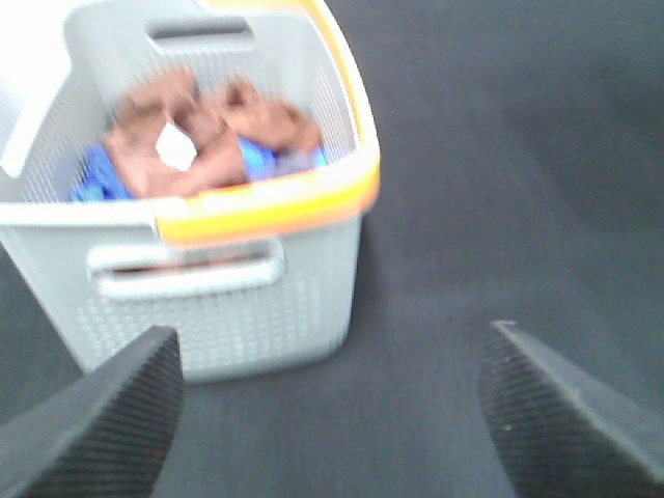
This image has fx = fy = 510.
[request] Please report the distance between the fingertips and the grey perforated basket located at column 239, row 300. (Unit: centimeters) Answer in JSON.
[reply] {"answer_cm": 25.4}
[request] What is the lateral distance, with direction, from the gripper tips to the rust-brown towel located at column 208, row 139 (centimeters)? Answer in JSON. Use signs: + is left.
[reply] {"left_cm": 12.1}
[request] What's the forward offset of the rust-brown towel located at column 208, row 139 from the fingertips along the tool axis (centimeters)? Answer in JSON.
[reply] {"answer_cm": 43.0}
